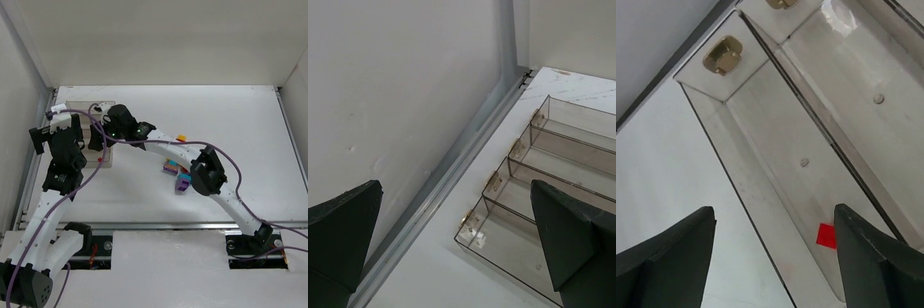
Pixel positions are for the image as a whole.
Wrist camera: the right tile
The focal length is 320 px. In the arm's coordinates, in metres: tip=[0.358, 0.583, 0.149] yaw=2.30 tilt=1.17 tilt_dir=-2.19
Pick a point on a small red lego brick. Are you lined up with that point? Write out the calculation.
Small red lego brick: at (825, 234)
Going straight down, the gripper lands at: (845, 225)
Gap right in the picture ≈ -0.011 m
Gap up in the picture ≈ -0.008 m
Picture right, in the arm's axes = (cos(yaw), sin(yaw)) = (cos(2.30), sin(2.30)) = (-0.666, 0.746)
Picture up, in the arm's axes = (-sin(yaw), cos(yaw)) = (-0.746, -0.666)
Move = gap right × picture right + gap up × picture up = -0.011 × (-0.666, 0.746) + (-0.008) × (-0.746, -0.666) = (0.013, -0.003) m
Goal = tip + move = (0.358, 0.583) + (0.013, -0.003) = (0.371, 0.580) m
Length of the move = √(0.013² + (-0.003)²) = 0.013 m
Lined up (within 0.02 m)? 0.013 < 0.02, so yes
